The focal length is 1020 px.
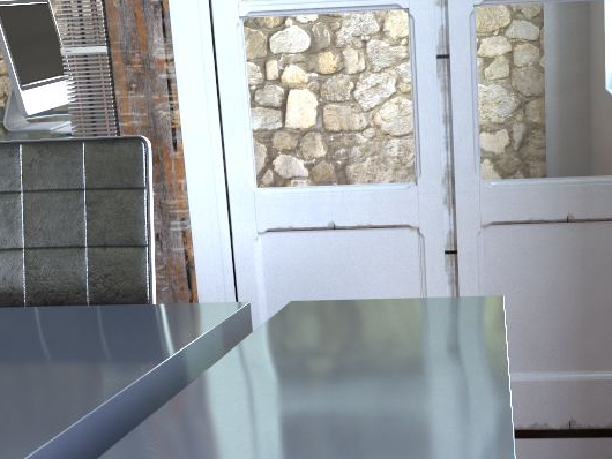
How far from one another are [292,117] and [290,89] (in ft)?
0.22

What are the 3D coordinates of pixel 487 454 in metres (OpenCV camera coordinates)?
(0.22, 0.27, 1.20)

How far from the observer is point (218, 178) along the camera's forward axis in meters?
2.52

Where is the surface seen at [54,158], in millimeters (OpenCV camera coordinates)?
(-535, -153, 2243)

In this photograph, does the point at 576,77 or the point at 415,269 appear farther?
the point at 415,269

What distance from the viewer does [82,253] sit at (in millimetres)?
2233

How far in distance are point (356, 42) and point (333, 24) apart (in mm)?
67

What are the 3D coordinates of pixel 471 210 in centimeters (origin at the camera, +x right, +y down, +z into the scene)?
(40, -5, 244)

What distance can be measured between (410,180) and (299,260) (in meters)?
0.35

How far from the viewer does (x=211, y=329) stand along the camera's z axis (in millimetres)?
1736

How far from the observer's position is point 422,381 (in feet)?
4.71

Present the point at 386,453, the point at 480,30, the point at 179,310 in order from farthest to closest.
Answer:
the point at 480,30
the point at 179,310
the point at 386,453

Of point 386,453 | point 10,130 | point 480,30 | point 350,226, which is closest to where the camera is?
point 386,453

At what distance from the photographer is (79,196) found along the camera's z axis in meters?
2.23

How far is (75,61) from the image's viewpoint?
8.21 feet

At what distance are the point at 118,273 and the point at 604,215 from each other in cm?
113

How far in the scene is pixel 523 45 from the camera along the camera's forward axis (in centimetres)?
234

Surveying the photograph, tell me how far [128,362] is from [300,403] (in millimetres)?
339

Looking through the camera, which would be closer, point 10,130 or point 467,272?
point 467,272

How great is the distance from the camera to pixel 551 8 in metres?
2.31

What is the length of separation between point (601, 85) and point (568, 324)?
1.94ft

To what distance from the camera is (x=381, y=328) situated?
5.48ft

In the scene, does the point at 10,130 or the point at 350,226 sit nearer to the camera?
the point at 350,226
